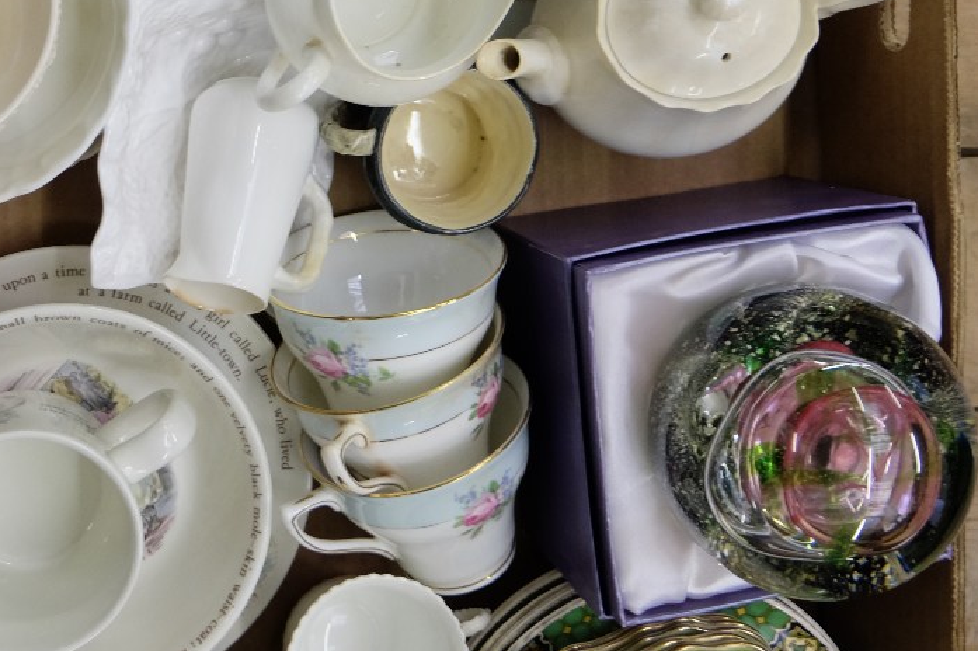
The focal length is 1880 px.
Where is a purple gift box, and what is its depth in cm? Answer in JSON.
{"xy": [571, 343], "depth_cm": 68.4}
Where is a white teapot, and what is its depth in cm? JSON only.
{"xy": [678, 34], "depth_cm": 65.1}
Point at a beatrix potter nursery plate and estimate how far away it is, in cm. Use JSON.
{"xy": [77, 289], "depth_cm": 73.1}
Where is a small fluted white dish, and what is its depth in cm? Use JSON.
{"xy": [79, 23], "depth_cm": 63.5}
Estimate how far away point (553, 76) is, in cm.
68.4
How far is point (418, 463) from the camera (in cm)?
69.0
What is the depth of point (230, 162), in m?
0.626
